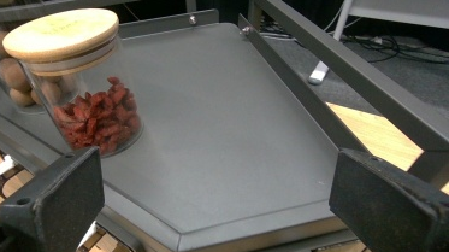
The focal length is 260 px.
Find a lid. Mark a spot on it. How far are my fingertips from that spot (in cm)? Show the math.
Where the fingertips would meet: at (213, 159), depth ≈ 11.2 cm
Lid: at (70, 34), depth ≈ 14.7 cm
Ahead = object depth - fingertip depth = 14.7 - 11.2 = 3.5 cm
Right of the fingertips ≈ -7.8 cm
Down from the fingertips ≈ -6.8 cm
Total distance = √(ahead² + right² + down²) = √(3.5² + (-7.8)² + (-6.8)²) = 10.9 cm
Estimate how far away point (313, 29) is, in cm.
19.9
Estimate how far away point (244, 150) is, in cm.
19.0
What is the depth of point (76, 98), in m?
0.161
